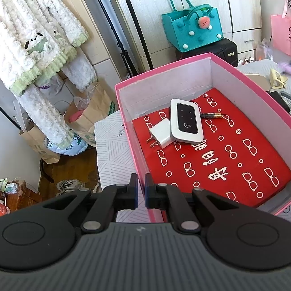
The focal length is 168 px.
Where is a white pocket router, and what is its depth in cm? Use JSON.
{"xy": [186, 121], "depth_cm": 28.5}
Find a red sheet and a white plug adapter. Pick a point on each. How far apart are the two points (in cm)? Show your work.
Red sheet: at (216, 157), depth ~ 24.1 cm
White plug adapter: at (161, 133), depth ~ 28.6 cm
Offset in the image plane ~ 9.0 cm
Depth offset = 28.6 - 24.1 = 4.5 cm
Total distance = sqrt(offset in the image plane**2 + depth offset**2) = sqrt(9.0**2 + 4.5**2) = 10.1 cm
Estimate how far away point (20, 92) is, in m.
0.430
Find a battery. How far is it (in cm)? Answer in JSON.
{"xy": [211, 115], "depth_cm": 28.4}
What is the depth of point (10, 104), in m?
0.897
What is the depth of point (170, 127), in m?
0.285
